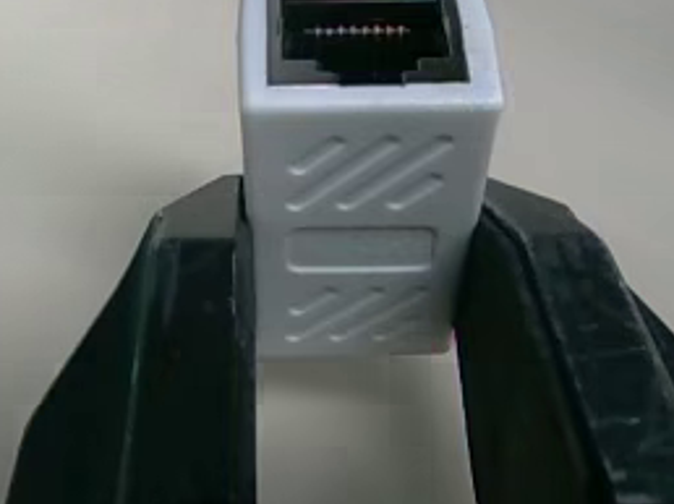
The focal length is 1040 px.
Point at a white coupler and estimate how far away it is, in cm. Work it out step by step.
Location: (367, 157)
Endpoints: (244, 161), (489, 161)
Span in the image = 489 - 244 = 245 px
Actual span ~ 2.0 cm
Distance from the camera = focal length * actual span / span in the image = 1040 * 2.0 / 245 = 8.5 cm
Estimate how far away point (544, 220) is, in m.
0.086
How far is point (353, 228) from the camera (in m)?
0.088
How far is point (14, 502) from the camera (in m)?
0.062
